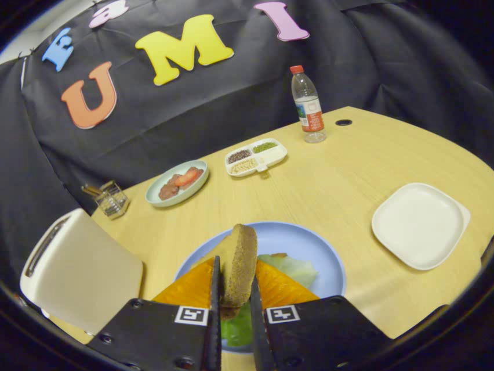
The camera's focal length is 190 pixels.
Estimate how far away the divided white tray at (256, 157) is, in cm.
52.4
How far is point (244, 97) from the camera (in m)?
0.71
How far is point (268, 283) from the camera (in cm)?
9.5
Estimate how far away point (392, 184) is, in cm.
23.1
